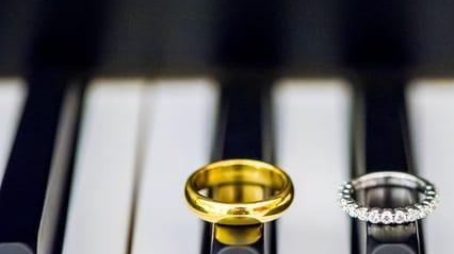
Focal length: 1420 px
- what depth is the diamond ring at (388, 213) at
Use mm. Number only.
= 272
- How far from the point at (278, 150) is the black piano key at (377, 243)? Use mm. Number only.
= 50
- Depth of the black piano key at (377, 243) from the viewer? Use mm. Number only.
= 268
- What's the distance to the gold ring at (239, 192) from the camera position? Use mm. Number only.
= 294
